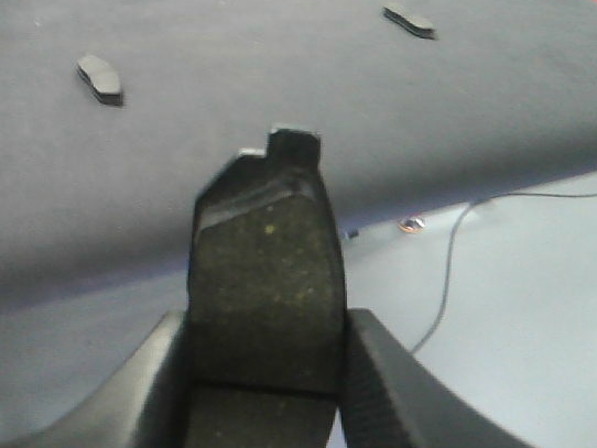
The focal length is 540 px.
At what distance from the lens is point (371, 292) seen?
5.186 feet

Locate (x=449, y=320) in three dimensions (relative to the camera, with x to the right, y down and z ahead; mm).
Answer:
(413, 266, 1526)

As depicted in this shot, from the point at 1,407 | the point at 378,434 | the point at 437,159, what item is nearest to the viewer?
the point at 378,434

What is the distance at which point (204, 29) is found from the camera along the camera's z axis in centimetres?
78.0

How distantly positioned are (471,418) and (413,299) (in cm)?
153.4

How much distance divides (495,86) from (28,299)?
59.8 centimetres

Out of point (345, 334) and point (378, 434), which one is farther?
point (345, 334)

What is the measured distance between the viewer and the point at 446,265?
5.498 ft

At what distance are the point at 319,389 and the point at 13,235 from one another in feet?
1.48

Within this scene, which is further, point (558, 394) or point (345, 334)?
point (558, 394)

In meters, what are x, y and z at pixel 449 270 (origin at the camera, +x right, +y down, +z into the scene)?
(0.452, 0.139, 1.662)

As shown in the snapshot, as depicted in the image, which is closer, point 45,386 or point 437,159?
point 437,159

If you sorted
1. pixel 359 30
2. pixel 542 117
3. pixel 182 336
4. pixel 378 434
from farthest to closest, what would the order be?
1. pixel 359 30
2. pixel 542 117
3. pixel 182 336
4. pixel 378 434

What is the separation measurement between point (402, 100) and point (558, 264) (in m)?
1.26

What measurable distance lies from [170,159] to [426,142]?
28.5cm

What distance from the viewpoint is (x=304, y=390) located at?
0.11m

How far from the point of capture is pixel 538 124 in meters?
0.66

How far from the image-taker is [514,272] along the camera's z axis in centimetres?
167.7

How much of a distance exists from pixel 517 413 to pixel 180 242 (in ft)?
3.66

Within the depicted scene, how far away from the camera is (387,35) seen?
2.608 ft

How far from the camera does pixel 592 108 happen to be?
0.69 metres

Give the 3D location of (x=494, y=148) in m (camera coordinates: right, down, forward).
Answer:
(0.222, -0.087, 0.632)

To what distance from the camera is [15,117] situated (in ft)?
1.96
